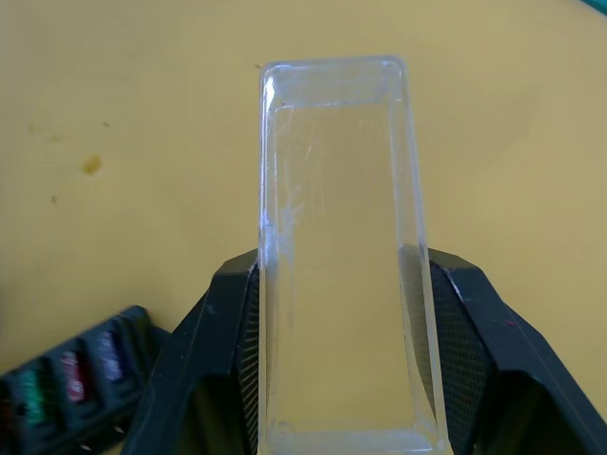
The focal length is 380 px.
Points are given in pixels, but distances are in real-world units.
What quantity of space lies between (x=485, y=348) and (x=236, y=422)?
0.142 ft

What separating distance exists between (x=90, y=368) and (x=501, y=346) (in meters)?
0.16

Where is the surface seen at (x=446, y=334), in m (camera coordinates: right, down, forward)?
(0.028, 0.021, 0.073)

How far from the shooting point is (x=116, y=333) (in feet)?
0.52

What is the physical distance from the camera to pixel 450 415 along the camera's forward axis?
0.07 metres

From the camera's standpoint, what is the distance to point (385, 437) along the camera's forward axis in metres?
0.08

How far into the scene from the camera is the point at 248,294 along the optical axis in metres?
0.07

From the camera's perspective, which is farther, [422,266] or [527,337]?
[422,266]

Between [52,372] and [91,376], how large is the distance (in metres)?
0.02

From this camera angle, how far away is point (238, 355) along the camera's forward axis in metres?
0.06

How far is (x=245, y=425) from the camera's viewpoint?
0.07 meters

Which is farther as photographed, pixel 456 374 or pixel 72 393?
pixel 72 393

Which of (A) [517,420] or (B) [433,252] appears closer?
(A) [517,420]

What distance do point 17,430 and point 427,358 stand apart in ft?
0.52

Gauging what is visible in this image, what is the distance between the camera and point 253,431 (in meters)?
0.07

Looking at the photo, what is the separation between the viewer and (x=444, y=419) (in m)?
0.07

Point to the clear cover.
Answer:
(342,256)

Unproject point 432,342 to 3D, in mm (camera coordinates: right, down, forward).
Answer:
(27, 24, 79)
